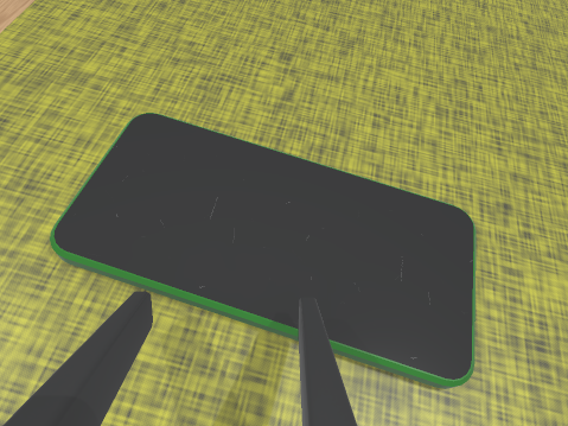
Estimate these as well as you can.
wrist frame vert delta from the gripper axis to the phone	up by 1 cm
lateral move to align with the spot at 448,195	right by 10 cm
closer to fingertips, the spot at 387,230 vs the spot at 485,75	the spot at 387,230
